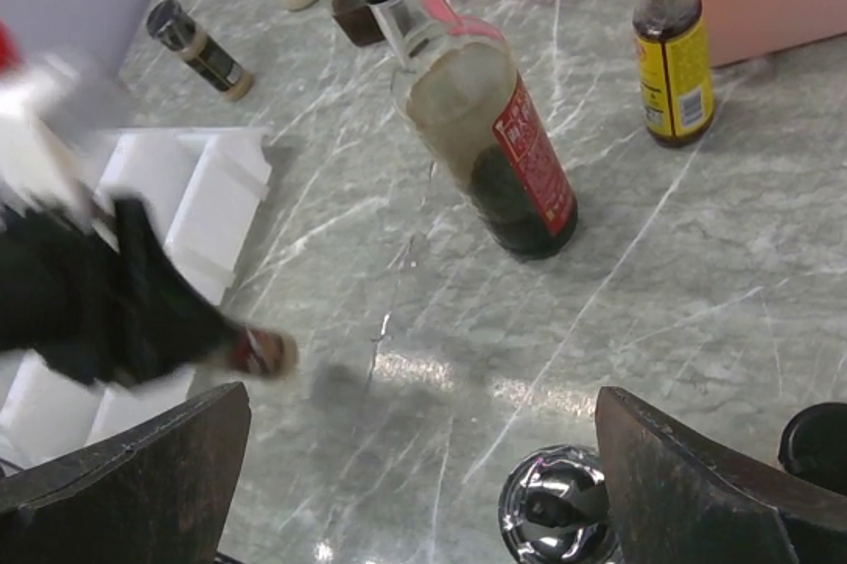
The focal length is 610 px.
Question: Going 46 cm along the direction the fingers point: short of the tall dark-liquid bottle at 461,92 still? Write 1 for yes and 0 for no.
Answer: 0

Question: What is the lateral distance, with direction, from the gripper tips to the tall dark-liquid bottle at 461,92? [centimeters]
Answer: 1.4 cm to the right

